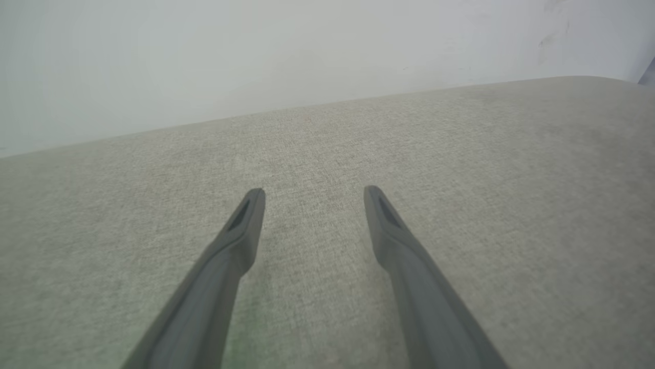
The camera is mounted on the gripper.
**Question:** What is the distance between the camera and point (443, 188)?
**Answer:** ~15.5 centimetres

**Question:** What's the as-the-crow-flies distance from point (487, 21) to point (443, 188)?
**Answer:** ~53.6 centimetres

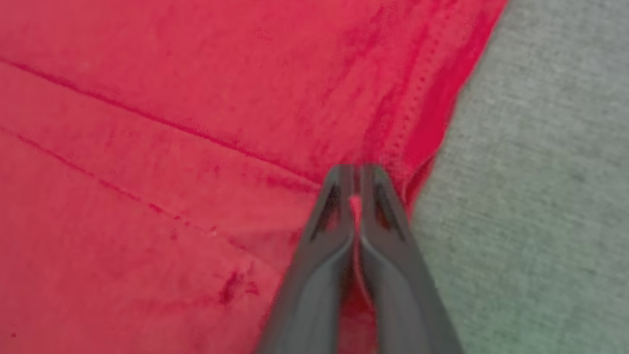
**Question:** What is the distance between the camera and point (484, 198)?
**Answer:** ~9.7 centimetres

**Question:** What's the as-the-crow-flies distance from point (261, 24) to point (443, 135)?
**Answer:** ~5.4 centimetres

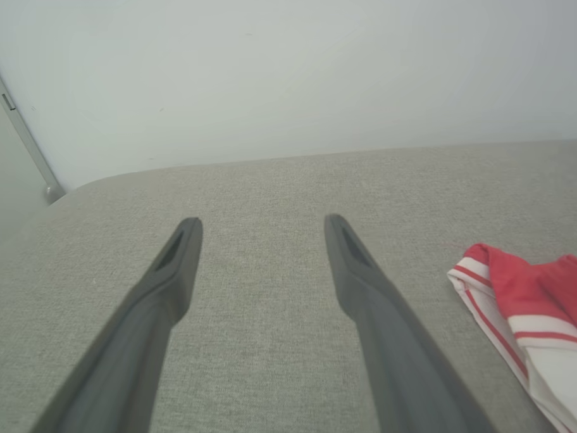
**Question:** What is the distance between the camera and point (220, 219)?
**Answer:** ~33.4 centimetres

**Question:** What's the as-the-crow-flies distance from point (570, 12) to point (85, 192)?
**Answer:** ~85.1 centimetres

